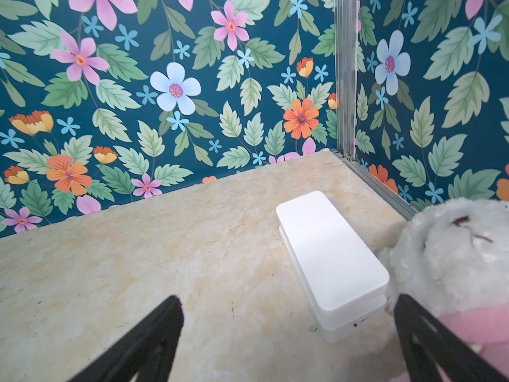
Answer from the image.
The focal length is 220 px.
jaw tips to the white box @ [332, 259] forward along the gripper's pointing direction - 9.5cm
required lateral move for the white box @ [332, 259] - right
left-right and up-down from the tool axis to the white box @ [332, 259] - right 4.7cm, down 6.8cm
